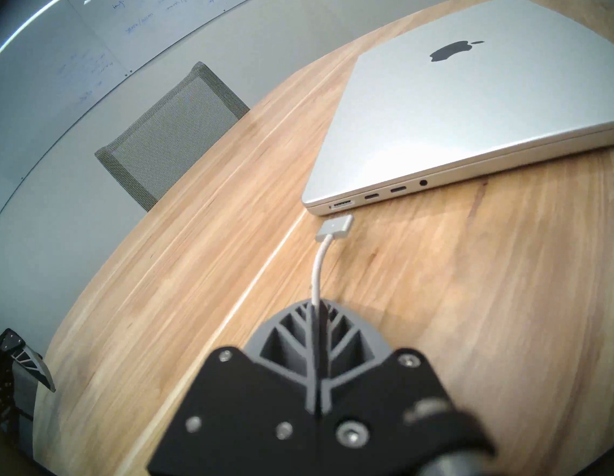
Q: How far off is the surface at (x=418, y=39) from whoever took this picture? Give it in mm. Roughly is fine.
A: 252 millimetres.
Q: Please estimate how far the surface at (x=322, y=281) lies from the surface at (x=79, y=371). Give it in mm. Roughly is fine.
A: 316 millimetres.
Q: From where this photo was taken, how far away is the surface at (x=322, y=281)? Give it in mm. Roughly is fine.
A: 134 millimetres.
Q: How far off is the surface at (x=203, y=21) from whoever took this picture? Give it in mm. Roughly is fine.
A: 1548 millimetres.
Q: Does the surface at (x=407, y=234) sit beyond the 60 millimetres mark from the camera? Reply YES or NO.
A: YES.
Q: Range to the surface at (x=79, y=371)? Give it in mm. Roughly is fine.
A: 247 millimetres.
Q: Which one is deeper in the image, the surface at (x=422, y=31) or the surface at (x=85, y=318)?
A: The surface at (x=85, y=318).
